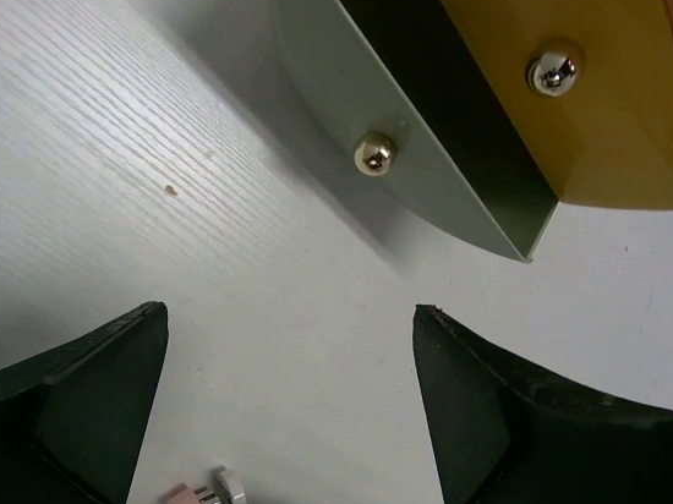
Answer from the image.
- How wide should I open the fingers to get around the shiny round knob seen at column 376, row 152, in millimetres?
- That'd be about 21 millimetres.
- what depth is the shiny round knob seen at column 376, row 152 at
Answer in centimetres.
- 24.7 centimetres from the camera.
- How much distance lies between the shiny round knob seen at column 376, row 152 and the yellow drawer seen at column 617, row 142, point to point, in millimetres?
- About 113 millimetres, straight-line.
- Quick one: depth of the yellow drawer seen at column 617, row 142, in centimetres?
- The yellow drawer seen at column 617, row 142 sits about 22.3 centimetres away.
